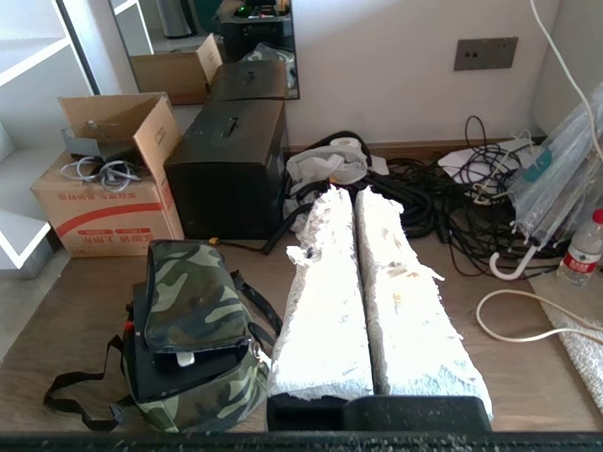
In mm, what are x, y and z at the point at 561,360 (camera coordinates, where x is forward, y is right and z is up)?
(783, 521, -270)

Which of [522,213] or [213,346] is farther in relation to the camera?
[522,213]

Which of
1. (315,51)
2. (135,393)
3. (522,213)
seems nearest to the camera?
(135,393)

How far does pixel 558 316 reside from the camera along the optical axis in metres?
0.858

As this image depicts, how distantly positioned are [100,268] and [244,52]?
1436 mm

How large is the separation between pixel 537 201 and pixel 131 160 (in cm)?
95.7

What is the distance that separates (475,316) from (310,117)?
0.792 m

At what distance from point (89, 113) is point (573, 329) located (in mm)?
1299

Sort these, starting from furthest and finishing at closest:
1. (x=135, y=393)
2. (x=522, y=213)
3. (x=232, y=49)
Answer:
(x=232, y=49) → (x=522, y=213) → (x=135, y=393)

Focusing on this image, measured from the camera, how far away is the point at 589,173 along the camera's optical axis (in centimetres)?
77.4

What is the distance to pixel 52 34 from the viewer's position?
114.8 centimetres

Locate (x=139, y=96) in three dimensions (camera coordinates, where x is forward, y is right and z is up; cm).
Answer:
(109.2, -42.8, 34.2)

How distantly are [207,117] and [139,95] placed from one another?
0.188 metres

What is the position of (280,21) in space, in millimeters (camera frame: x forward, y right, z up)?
(1864, -93, 939)

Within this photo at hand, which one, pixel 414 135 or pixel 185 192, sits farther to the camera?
pixel 414 135

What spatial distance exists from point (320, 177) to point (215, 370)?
66.3 cm

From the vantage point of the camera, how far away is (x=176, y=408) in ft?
2.163

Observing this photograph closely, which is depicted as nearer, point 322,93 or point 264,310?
point 264,310

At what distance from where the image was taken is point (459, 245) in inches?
41.30

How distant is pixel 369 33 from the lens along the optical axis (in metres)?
1.151

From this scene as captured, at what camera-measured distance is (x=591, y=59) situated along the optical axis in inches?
38.42

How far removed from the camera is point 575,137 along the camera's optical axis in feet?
2.578

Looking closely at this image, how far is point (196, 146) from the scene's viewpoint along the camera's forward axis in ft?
3.453
